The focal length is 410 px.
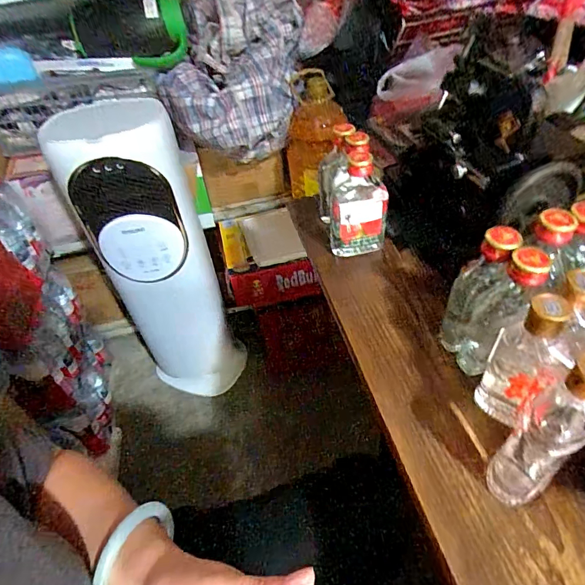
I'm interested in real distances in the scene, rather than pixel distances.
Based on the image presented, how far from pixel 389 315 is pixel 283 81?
0.788 metres

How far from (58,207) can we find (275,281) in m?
0.596

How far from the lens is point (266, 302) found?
1.159 m

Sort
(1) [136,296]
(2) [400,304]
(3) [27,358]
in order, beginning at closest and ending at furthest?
(2) [400,304] < (3) [27,358] < (1) [136,296]

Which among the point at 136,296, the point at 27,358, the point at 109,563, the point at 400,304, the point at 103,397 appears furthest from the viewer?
the point at 103,397

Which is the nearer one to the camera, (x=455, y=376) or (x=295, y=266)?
(x=455, y=376)

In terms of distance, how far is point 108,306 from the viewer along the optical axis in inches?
53.57

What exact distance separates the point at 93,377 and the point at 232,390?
16.06 inches

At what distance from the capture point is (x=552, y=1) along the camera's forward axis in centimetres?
92.2

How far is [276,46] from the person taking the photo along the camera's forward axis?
0.899m

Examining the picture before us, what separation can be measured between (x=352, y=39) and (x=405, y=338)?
0.930 meters

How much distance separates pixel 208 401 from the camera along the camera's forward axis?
1.283m

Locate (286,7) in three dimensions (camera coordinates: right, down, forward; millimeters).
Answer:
(-12, -621, 886)

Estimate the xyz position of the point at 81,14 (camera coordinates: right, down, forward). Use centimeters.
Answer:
(-49.2, -65.0, 95.0)

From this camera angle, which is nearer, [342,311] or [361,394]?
[342,311]

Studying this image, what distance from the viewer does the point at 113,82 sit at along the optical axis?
3.058 ft

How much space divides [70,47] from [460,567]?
1159 mm

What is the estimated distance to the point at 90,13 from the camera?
940 millimetres

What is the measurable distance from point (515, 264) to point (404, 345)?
6.02 inches

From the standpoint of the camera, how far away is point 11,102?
94.0 centimetres

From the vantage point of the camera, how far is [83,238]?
3.795 ft

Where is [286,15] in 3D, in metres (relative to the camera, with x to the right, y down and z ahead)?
(-0.012, -0.611, 0.897)

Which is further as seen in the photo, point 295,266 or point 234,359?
point 234,359
